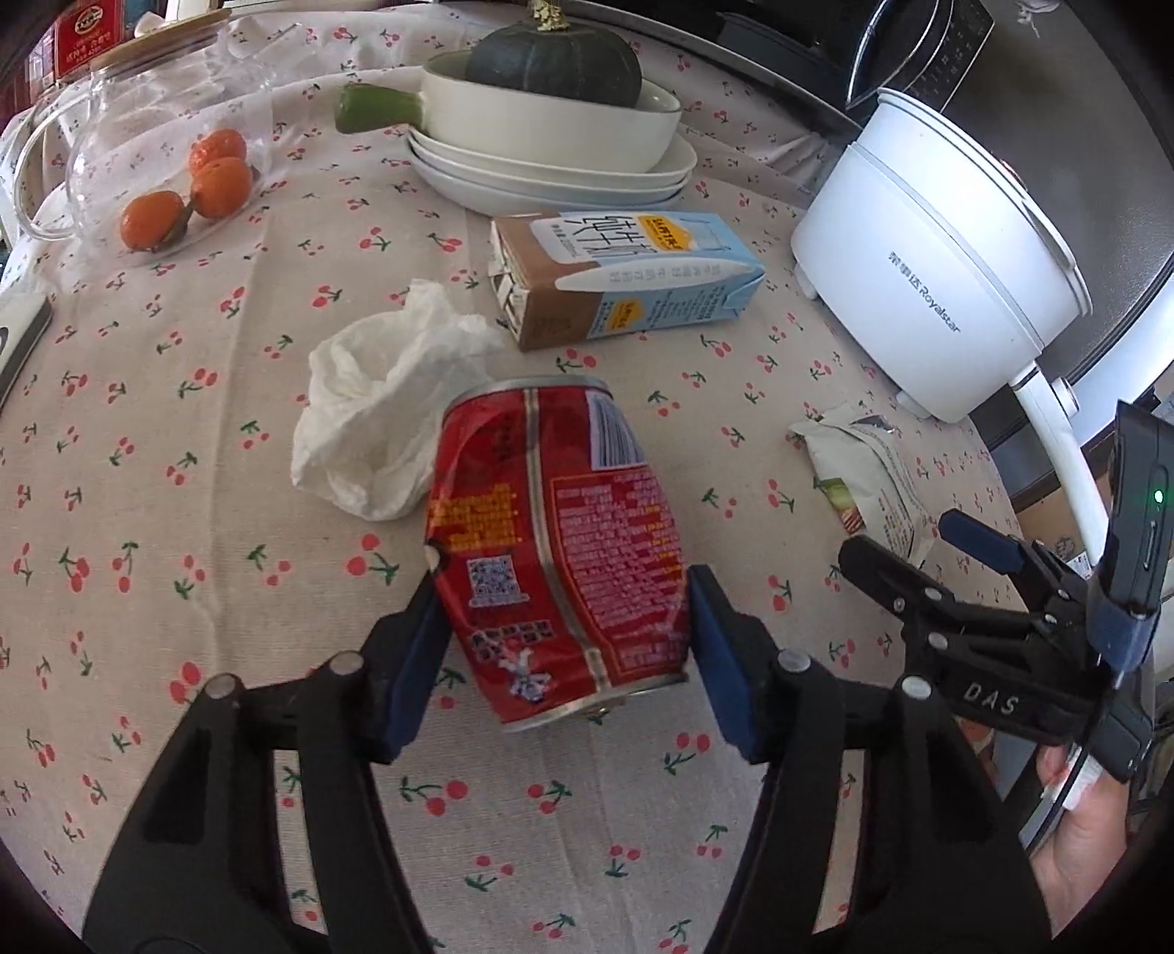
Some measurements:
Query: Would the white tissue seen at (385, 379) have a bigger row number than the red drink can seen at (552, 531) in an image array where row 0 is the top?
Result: no
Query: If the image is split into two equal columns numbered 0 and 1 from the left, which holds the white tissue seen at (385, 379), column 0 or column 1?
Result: column 0
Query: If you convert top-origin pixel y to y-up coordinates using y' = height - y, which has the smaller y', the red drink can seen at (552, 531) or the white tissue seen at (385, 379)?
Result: the red drink can
